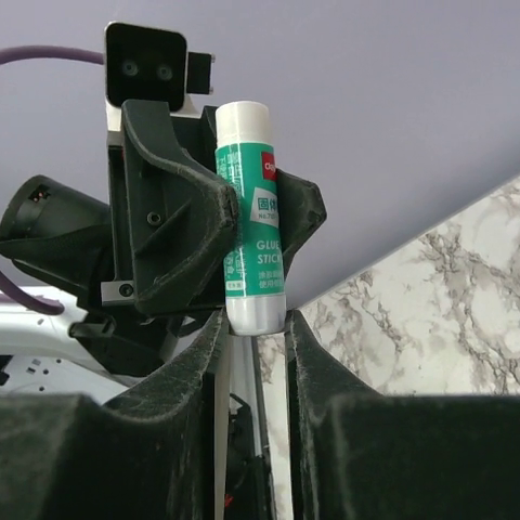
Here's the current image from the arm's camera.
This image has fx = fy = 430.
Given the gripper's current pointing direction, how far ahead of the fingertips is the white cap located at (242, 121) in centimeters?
3.8 cm ahead.
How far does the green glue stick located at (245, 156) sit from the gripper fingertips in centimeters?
I estimate 5.6 cm.
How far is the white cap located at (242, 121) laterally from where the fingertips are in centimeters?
Just about 0.6 cm to the left.
